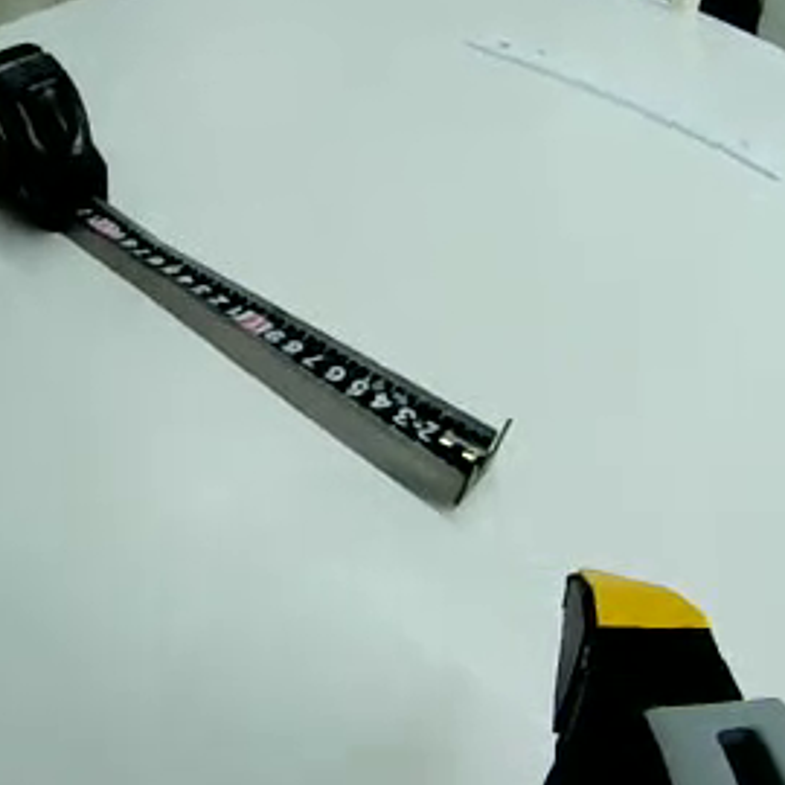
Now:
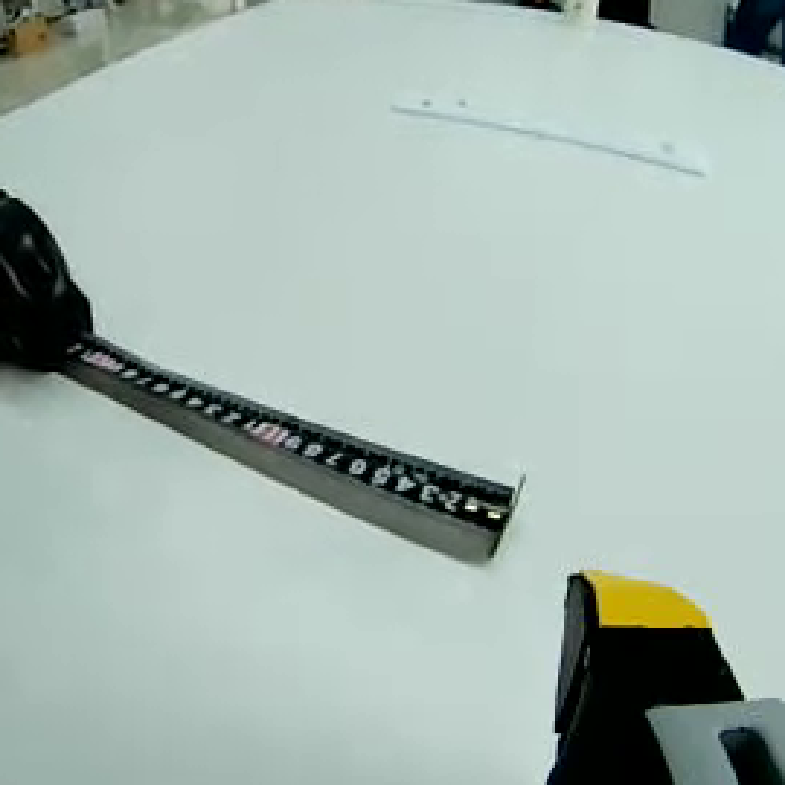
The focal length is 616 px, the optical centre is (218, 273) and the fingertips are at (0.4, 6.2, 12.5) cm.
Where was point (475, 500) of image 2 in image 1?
[452, 435]
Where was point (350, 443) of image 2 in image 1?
[333, 347]
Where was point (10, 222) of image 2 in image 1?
[36, 74]
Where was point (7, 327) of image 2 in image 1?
[18, 178]
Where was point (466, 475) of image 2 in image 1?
[449, 406]
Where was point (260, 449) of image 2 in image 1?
[242, 338]
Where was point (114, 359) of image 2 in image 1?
[119, 226]
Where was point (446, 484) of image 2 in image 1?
[425, 411]
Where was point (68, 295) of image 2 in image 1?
[85, 156]
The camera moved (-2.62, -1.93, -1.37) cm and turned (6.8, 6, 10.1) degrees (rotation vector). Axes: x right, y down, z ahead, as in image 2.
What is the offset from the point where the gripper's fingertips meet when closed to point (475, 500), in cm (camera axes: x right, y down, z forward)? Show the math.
Match in image 1: (452, 435)
Lens distortion: too large to triangulate
Depth by eye: about 19.9 cm
Right of the camera: about 9.3 cm
Down from the camera: about 8.2 cm
From the fingertips = (right, down, depth) - fingertips = (9.3, 8.2, 19.9) - (0.4, 6.2, 12.5) = (8.9, 2.0, 7.4) cm
If I closed now, would that point be between the fingertips? no
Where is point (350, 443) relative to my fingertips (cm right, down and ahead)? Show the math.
Match in image 1: (333, 347)
Lens distortion: small
Corrected for the turn = (333, 347) rotated by (-6.8, -6, -10.1) degrees = (287, 405)
Disparity in x = 287 - 350 = -63 px
Pixels from centre = 287 - 218 = 69 px
Depth = (focal length * move right - pixels from centre * move ahead) / disparity = (616 * (-2.62) - 69 * (-1.37)) / (-63) = (-1613.92 - (-94.53)) / (-63) = -1519.39 / (-63) = 24.1 cm
Right of the camera: about 5.4 cm
Down from the camera: about 6.9 cm
From the fingertips = (right, down, depth) - fingertips = (5.4, 6.9, 24.1) - (0.4, 6.2, 12.5) = (5.0, 0.7, 11.6) cm
If I closed now, would that point be between the fingertips? no
